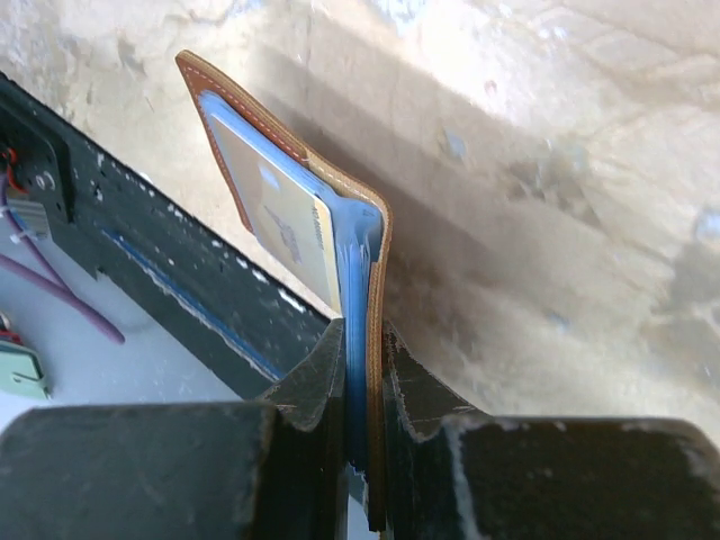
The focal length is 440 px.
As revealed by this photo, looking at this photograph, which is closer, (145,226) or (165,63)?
(165,63)

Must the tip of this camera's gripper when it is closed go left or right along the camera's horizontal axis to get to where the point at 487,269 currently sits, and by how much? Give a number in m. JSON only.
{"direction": "right", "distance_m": 0.044}

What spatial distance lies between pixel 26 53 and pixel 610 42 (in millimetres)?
341

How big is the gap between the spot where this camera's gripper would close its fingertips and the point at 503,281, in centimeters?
5.3

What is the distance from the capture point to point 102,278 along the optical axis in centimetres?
35.5

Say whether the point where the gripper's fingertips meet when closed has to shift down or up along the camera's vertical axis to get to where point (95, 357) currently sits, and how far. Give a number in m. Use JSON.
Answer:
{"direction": "down", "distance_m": 0.066}

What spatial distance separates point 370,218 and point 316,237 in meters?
0.03

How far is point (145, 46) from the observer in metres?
0.21

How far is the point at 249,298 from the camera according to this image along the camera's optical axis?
0.825 feet

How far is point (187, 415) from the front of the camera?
0.03m

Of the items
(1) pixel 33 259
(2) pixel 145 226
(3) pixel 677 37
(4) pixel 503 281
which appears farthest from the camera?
(1) pixel 33 259

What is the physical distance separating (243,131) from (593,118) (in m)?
0.10

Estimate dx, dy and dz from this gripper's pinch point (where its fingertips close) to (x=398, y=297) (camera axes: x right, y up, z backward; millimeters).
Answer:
(14, 9, -41)

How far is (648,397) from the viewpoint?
145 millimetres

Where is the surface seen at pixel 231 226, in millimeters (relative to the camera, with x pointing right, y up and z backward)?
(-74, 27, -237)

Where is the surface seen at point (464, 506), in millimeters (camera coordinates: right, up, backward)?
(6, -15, -29)

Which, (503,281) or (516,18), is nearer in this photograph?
(516,18)

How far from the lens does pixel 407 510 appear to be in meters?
0.06

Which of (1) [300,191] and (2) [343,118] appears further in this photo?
(2) [343,118]

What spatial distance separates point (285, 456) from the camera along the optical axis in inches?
1.53

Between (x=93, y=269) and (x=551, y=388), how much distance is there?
35.3 centimetres

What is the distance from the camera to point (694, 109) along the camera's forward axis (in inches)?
4.22

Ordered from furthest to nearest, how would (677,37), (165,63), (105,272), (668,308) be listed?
1. (105,272)
2. (165,63)
3. (668,308)
4. (677,37)

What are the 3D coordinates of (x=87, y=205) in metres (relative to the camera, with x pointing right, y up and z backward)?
(-0.205, 0.052, -0.318)

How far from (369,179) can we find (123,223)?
0.21 m

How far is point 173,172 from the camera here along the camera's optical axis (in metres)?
0.25

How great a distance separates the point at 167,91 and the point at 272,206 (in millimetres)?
115
